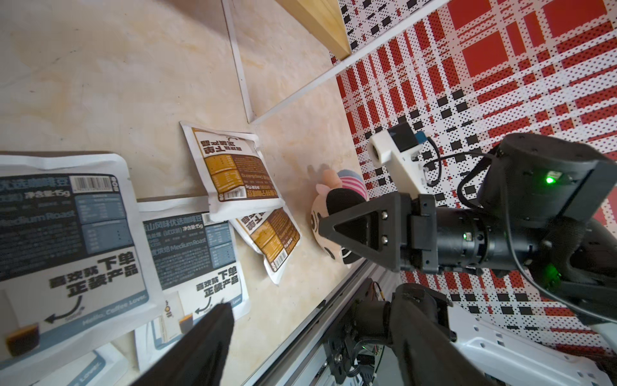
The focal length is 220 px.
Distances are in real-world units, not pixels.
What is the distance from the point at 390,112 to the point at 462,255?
0.505 metres

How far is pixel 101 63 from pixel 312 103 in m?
0.356

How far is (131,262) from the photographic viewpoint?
0.160 m

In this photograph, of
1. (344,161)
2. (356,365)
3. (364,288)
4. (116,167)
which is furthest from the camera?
(344,161)

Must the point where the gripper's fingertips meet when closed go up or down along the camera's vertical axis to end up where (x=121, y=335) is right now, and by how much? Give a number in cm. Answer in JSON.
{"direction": "down", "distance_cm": 4.9}

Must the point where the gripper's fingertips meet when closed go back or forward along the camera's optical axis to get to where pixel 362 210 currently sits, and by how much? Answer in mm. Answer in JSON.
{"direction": "forward", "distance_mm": 117}

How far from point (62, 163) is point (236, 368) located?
0.218 metres

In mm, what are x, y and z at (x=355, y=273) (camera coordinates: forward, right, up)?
(451, 92, -161)

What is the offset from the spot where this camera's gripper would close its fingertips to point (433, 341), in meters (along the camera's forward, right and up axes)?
(-0.027, 0.038, 0.006)

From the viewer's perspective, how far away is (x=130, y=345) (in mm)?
161

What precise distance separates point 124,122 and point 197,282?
0.489 feet

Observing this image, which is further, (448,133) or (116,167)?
(448,133)

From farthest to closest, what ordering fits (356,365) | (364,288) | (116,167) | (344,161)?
(344,161) > (364,288) > (356,365) > (116,167)

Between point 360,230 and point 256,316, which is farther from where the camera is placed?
point 256,316

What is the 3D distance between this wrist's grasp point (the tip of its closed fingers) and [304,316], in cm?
24.3

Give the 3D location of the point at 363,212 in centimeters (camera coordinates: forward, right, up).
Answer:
(21.1, 5.1, -2.0)

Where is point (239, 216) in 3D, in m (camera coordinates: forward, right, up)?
(0.222, -0.074, -0.025)

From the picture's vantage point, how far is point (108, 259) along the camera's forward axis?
15.0 cm

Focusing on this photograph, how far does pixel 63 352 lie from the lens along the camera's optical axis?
0.410ft

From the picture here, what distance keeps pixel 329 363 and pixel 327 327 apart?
0.141 feet

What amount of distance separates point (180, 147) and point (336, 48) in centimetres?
18.4

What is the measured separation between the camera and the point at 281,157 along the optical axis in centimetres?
35.4

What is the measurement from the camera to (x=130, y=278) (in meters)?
0.157

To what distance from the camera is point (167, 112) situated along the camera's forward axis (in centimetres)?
22.6

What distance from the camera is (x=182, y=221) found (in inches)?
7.94

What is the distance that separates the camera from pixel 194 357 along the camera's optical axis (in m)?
0.069

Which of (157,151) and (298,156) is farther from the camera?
(298,156)
